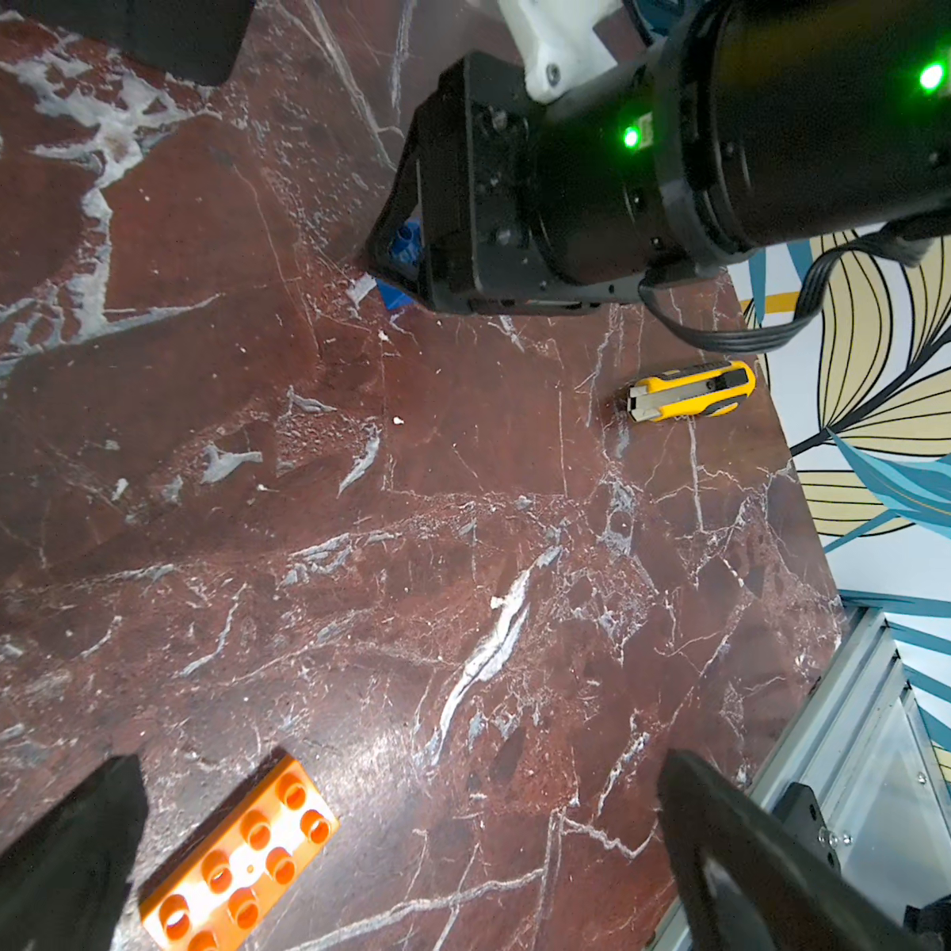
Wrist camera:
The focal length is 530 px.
Input: First claim: the orange brick seen at 237,857 is not nearer the camera than the yellow utility knife seen at 692,388. Second claim: the yellow utility knife seen at 692,388 is not nearer the camera than the orange brick seen at 237,857. Which is accurate, the first claim or the second claim?
Output: the second claim
Input: If a finger tracing straight across the picture must touch the yellow utility knife seen at 692,388 before the orange brick seen at 237,857, does it start from the left or right?
Output: right
Input: Treating the picture as a map oriented with north at the top, which is further south: the orange brick seen at 237,857 or the yellow utility knife seen at 692,388?
Output: the orange brick
Input: With pixel rows counted downward from the top edge, which has the larger row number, the yellow utility knife seen at 692,388 or the orange brick seen at 237,857?
Output: the orange brick
Input: Would it be a mistake to describe the orange brick seen at 237,857 as being to the left of the yellow utility knife seen at 692,388 in this photo?
Output: no
